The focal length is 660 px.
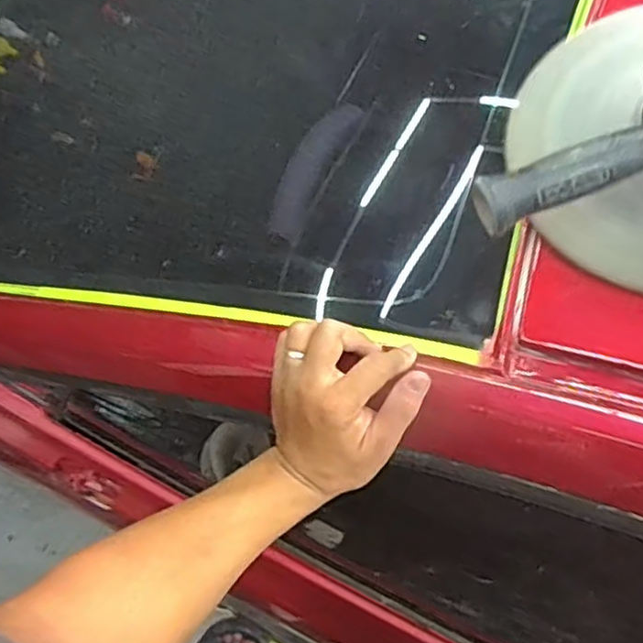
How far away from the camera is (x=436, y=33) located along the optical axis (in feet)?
2.798

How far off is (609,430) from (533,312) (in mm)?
255

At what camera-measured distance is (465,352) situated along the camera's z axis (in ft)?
1.640

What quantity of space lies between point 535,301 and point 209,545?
34.0cm

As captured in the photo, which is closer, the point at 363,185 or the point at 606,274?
the point at 606,274

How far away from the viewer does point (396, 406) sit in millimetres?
478

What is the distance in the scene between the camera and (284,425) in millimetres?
513

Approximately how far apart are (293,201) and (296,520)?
46.8cm

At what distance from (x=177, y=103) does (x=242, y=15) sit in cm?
12.4

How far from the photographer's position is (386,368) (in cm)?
47.7

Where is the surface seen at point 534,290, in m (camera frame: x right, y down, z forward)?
(0.182, -0.026, 0.583)

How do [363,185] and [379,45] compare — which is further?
[363,185]

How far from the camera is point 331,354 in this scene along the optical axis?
18.89 inches

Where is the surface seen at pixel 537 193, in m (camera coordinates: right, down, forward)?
(0.127, -0.075, 0.400)

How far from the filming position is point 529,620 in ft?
7.046

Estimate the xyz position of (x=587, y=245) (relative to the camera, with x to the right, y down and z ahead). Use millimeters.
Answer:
(194, -55, 499)

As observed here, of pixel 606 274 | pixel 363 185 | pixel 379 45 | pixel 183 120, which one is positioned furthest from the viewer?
pixel 363 185

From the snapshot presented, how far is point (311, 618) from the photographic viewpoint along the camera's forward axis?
1.335 metres

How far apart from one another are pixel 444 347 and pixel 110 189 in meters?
0.398

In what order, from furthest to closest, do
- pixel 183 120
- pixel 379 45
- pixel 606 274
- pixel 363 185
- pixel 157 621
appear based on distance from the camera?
pixel 363 185 → pixel 379 45 → pixel 183 120 → pixel 606 274 → pixel 157 621

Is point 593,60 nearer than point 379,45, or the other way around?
point 593,60

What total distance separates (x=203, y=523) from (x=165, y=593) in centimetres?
5.3

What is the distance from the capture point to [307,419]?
0.486 m
